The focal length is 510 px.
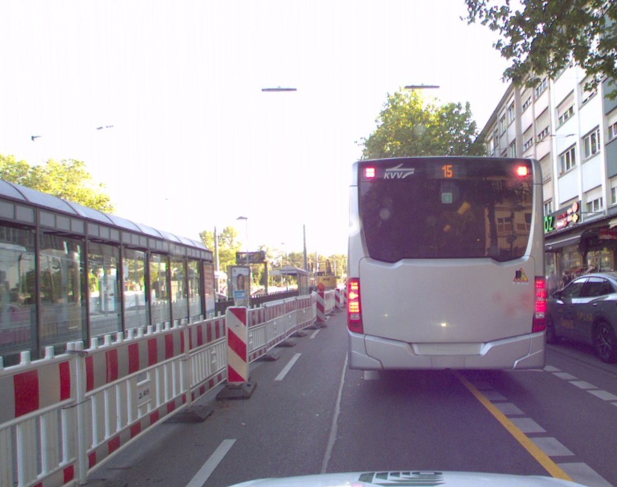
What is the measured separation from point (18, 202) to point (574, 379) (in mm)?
8165

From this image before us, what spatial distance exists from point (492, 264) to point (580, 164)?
2235 centimetres

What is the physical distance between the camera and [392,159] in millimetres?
6466

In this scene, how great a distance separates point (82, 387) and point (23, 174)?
70.5 metres

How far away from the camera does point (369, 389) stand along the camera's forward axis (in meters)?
6.03

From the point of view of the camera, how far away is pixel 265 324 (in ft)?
33.7

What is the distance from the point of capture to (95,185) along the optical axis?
7273 cm

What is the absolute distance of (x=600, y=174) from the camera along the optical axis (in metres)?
22.4

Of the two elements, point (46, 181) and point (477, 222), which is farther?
point (46, 181)

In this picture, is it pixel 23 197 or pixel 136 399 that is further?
pixel 23 197

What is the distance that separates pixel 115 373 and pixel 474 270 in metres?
4.05

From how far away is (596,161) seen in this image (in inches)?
901

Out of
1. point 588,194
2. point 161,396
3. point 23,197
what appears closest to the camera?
point 161,396

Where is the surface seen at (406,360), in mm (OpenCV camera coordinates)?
(1232, 1430, 6153)

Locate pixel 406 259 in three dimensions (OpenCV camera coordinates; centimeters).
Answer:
(138, 21, 689)

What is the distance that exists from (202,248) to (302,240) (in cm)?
4423

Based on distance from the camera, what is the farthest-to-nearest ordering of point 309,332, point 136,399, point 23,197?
1. point 309,332
2. point 23,197
3. point 136,399

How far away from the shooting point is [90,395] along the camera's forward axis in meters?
4.01

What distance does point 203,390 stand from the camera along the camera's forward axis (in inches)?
263

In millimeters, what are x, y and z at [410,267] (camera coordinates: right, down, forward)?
(1307, 297, 6249)

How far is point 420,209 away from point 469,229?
2.13 ft

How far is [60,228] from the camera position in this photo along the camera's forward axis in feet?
28.8

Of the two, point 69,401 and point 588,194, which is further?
point 588,194
